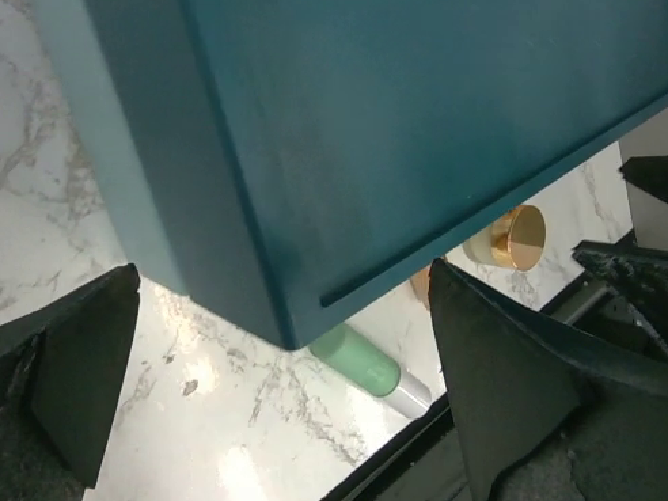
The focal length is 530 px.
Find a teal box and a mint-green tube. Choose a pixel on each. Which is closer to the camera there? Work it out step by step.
Teal box: at (323, 75), depth ≈ 16.4 cm
Mint-green tube: at (341, 348), depth ≈ 35.6 cm
Depths: 16.4 < 35.6
Answer: teal box
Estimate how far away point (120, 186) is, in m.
0.25
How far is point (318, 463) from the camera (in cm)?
39.0
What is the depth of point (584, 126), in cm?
26.0
